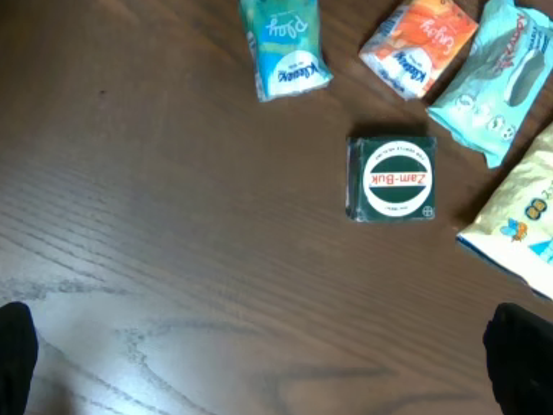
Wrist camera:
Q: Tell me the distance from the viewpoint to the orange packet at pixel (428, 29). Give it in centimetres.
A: approximately 33.2 cm
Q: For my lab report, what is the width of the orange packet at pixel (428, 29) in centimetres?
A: approximately 7.3 cm
